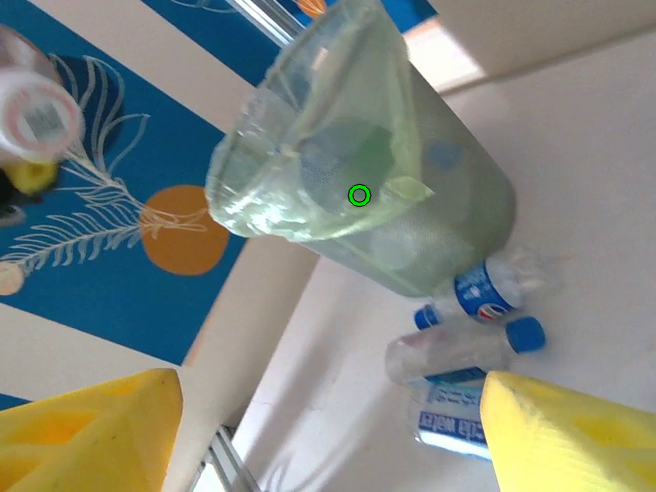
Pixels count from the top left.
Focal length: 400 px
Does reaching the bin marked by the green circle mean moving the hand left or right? right
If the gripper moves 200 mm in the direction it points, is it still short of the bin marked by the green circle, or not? Yes
